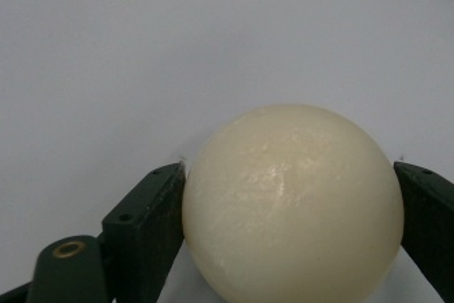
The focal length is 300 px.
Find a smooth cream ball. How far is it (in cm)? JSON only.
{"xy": [294, 214], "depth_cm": 7.1}
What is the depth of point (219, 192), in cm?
7.7
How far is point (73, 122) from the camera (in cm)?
13.2
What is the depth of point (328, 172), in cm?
7.5
